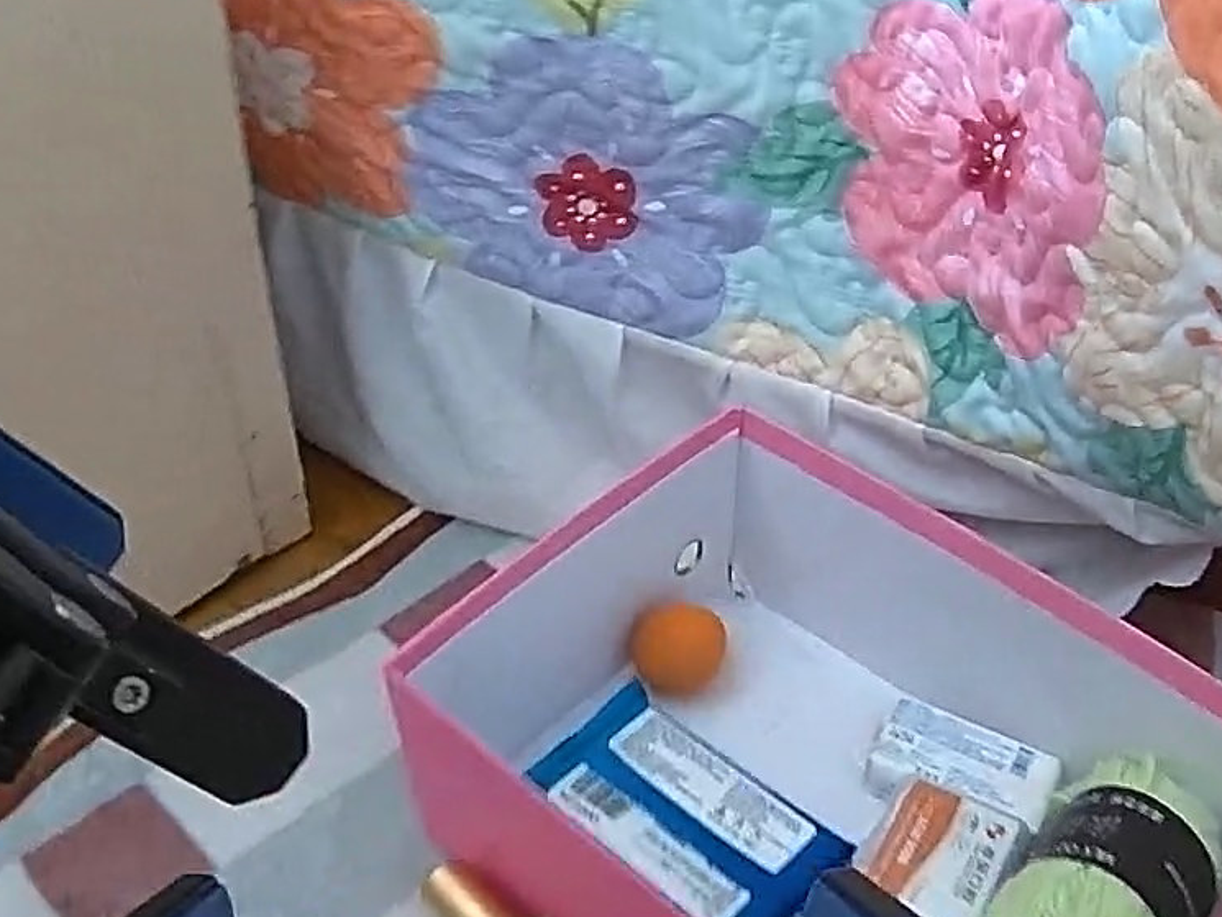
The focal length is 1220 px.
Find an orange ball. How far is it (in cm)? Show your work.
Location: (679, 645)
Edges: (627, 650), (730, 650)
Size in the image = 730 - 627 = 103 px
True size: about 4.5 cm
Depth = focal length * true size / size in the image = 1220 * 4.5 / 103 = 53.3 cm
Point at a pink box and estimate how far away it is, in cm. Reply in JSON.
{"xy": [601, 873], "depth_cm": 37.9}
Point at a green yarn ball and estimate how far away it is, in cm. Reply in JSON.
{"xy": [1101, 880], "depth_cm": 38.0}
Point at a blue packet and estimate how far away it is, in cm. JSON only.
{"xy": [683, 809], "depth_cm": 48.0}
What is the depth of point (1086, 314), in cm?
39.3
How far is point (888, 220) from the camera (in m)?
0.479
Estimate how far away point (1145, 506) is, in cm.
44.3
